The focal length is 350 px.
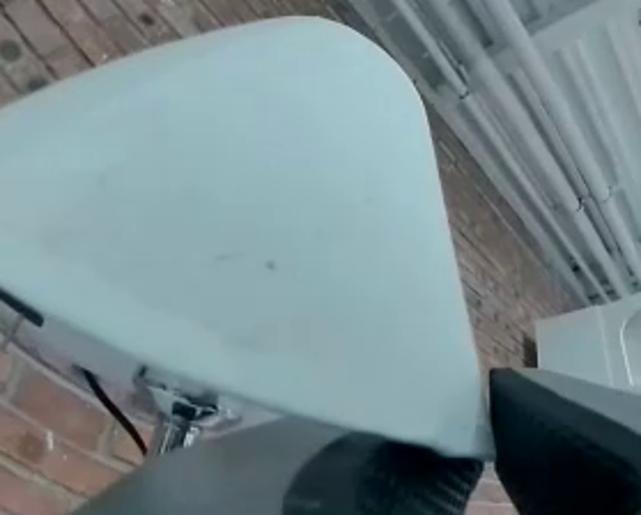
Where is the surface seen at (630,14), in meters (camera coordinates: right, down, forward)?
(1.207, -1.039, 0.831)

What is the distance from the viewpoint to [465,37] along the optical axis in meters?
0.953

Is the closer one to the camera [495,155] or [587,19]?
[587,19]

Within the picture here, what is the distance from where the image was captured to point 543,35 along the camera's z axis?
0.976 meters

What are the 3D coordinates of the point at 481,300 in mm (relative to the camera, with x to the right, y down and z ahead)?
(497, 151, 1041)

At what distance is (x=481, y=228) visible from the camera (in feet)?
3.943

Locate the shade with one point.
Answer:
(198, 235)

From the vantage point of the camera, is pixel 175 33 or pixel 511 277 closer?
pixel 175 33

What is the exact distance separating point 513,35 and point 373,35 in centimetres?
49.8

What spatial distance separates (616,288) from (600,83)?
51.30 inches

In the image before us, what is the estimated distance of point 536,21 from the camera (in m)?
1.038

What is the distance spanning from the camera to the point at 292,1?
0.860 metres

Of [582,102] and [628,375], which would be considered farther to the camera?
[582,102]

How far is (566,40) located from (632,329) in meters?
1.144

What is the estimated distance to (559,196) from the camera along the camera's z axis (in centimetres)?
128.7

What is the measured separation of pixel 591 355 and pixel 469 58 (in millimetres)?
1111

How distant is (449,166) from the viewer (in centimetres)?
118.5

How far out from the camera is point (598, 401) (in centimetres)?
6.9
